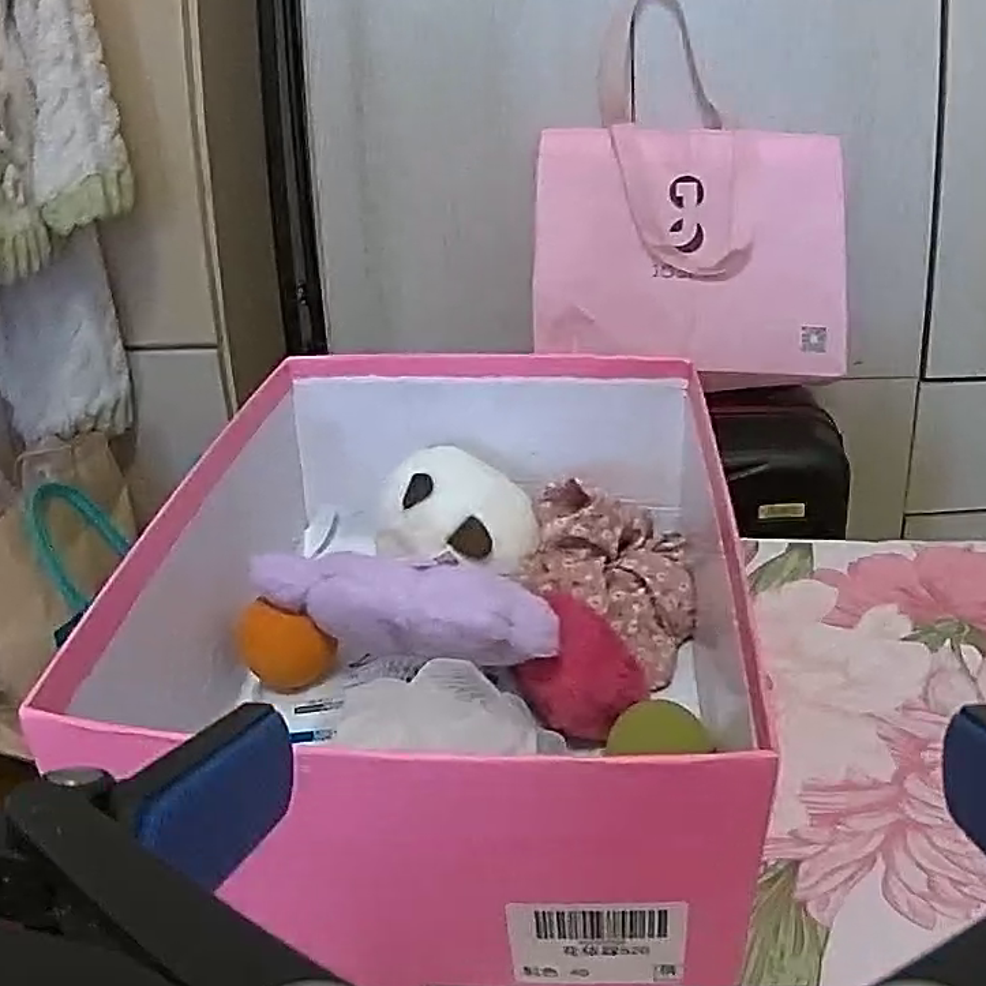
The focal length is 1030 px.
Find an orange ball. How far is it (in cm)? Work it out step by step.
Pixel: (282, 645)
Endpoints: (244, 609), (318, 682)
Span in the image = √((318 − 244)² + (682 − 609)²) = 104 px
Actual span ≈ 4.1 cm
Depth = focal length × actual span ÷ span in the image = 1030 × 4.1 ÷ 104 = 40.6 cm
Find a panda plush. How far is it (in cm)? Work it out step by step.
Pixel: (453, 502)
Endpoints: (382, 494), (535, 517)
Span in the image = √((535 − 382)² + (517 − 494)²) = 155 px
Actual span ≈ 7.0 cm
Depth = focal length × actual span ÷ span in the image = 1030 × 7.0 ÷ 155 = 46.5 cm
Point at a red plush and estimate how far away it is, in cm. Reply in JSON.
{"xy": [583, 679], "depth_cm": 37.4}
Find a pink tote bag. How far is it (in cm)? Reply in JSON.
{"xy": [688, 257], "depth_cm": 99.7}
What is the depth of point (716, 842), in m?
0.25
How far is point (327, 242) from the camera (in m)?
1.08
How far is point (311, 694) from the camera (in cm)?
38.8
